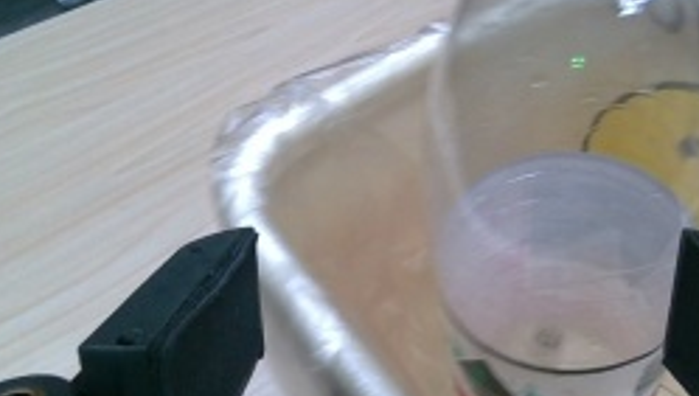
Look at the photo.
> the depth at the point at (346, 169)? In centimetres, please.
~17 cm
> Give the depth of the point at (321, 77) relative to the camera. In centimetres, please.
~16 cm
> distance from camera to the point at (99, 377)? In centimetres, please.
~7 cm
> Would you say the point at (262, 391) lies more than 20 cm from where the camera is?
Yes
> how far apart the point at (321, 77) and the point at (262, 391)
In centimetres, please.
~16 cm
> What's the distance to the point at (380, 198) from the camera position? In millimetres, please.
~182 mm
